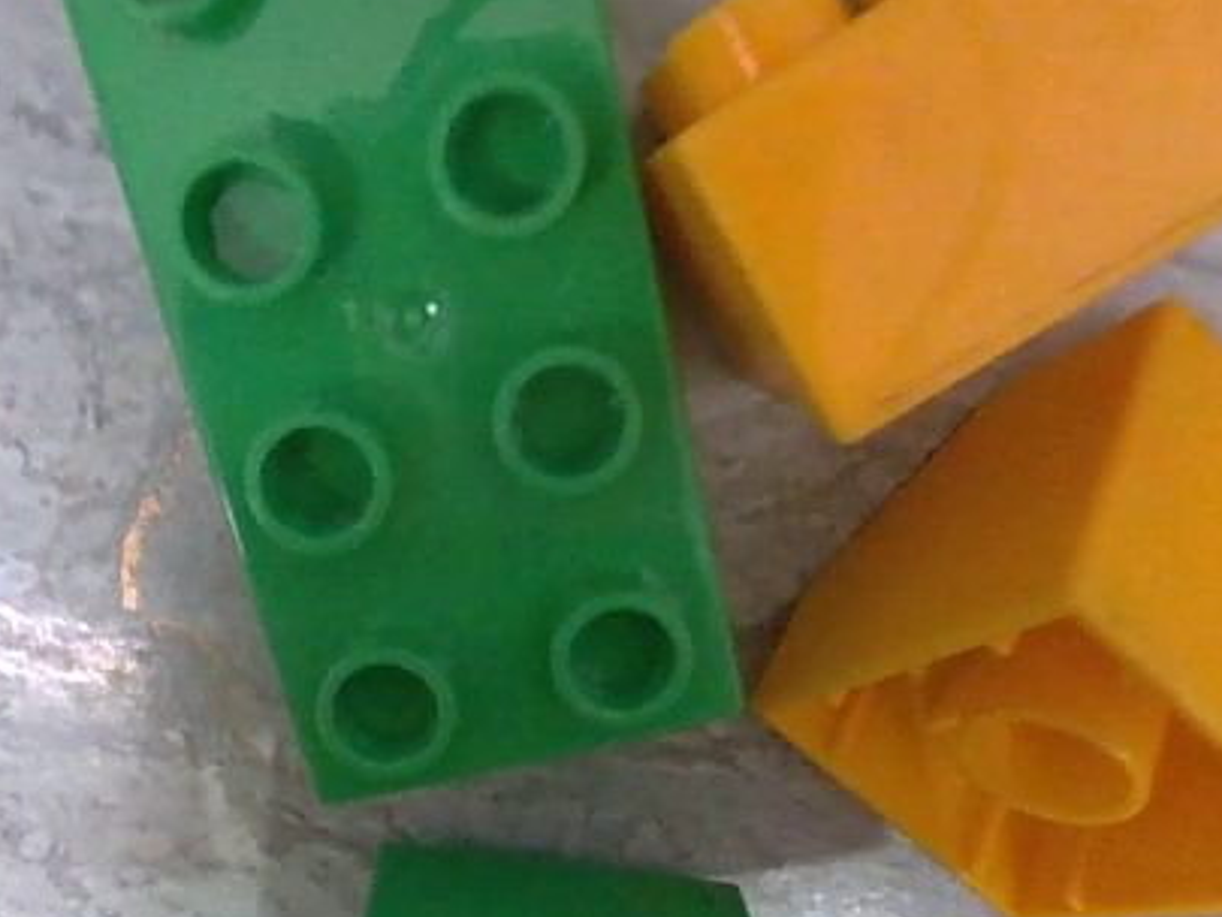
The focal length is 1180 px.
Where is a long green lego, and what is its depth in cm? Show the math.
Location: (354, 67)
Opposite edges: (177, 340), (646, 240)
Apparent size = √((646 - 177)² + (340 - 240)²) = 480 px
Actual size ≈ 3.0 cm
Depth = focal length × actual size / apparent size = 1180 × 3.0 / 480 = 7.4 cm
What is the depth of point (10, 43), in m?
0.088
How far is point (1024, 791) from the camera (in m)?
0.088
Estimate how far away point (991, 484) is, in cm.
8.5
